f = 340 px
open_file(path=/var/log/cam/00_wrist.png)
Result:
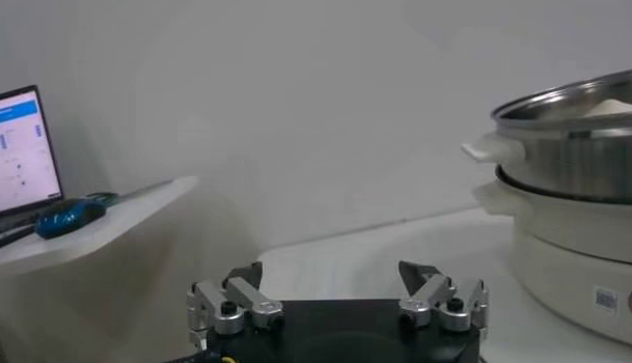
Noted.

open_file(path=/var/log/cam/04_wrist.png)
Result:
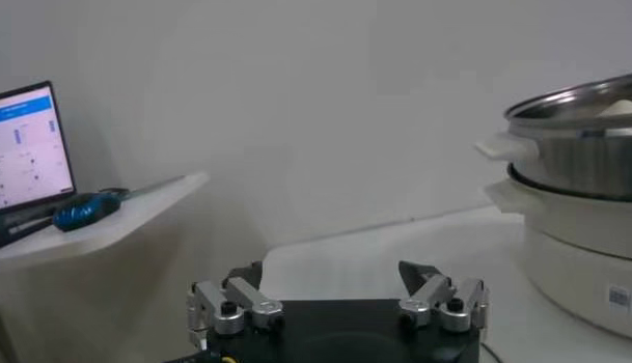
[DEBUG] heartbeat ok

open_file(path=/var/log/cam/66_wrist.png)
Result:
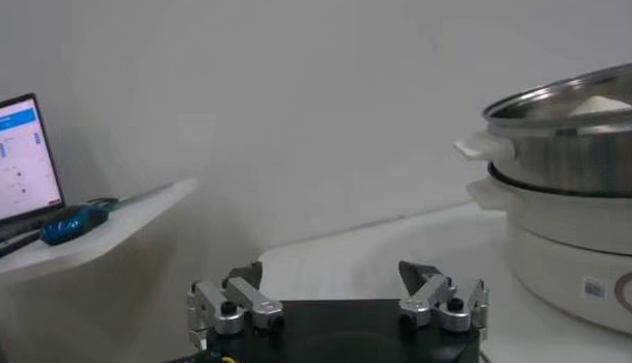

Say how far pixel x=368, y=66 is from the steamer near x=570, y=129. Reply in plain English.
The distance is about 43.3 centimeters.

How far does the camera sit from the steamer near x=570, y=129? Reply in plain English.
About 28.6 centimeters.

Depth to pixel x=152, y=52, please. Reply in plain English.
Roughly 68.5 centimeters from the viewpoint.

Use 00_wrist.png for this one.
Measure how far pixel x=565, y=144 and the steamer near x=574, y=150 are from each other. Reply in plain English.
Somewhere around 0.7 centimeters.

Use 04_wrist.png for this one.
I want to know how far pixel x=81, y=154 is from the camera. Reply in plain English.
Roughly 76.3 centimeters from the viewpoint.

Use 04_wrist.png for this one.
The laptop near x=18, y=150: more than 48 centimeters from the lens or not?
Yes.

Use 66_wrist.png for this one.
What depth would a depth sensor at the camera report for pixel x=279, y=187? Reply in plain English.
74.0 centimeters.

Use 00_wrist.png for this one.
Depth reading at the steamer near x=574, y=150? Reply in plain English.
Roughly 28.6 centimeters.

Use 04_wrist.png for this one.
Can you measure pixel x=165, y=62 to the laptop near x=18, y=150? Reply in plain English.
Estimated: 32.9 centimeters.

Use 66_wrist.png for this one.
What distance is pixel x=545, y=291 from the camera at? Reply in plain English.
Approximately 36.9 centimeters.

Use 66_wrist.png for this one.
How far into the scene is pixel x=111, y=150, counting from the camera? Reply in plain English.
I'd say 74.4 centimeters.

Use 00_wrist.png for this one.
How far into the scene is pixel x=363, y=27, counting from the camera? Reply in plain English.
I'd estimate 63.8 centimeters.

